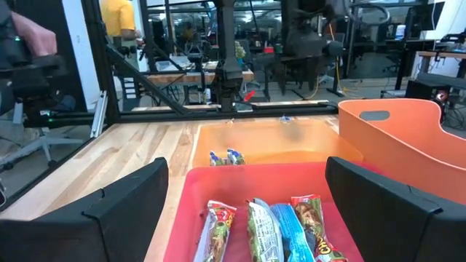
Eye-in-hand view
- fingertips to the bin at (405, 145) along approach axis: 140 millimeters
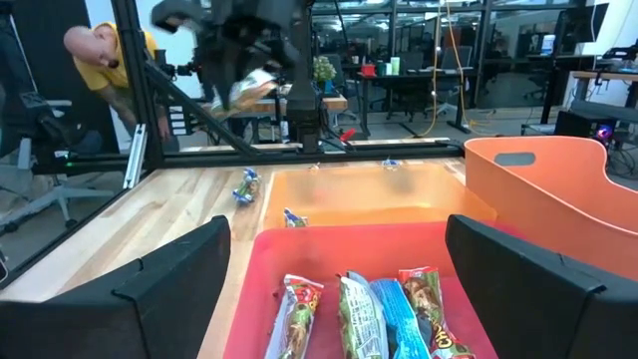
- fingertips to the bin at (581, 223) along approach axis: 117 millimeters
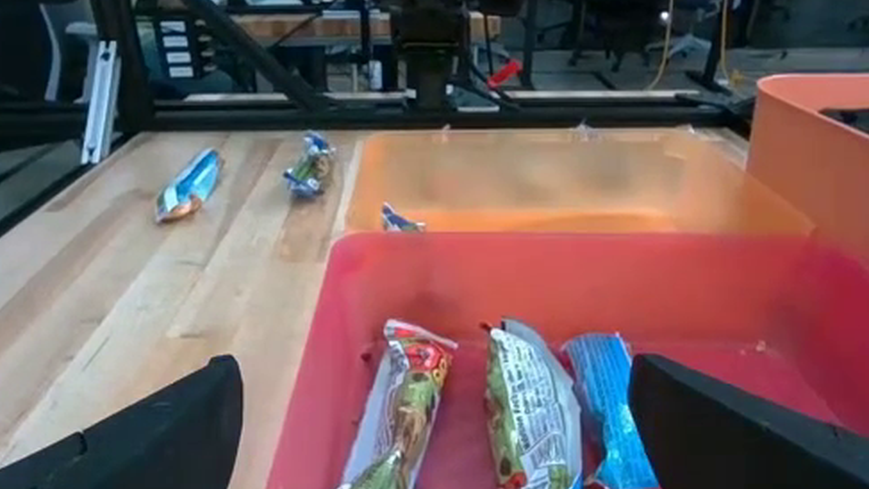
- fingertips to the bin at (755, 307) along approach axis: 194 millimeters
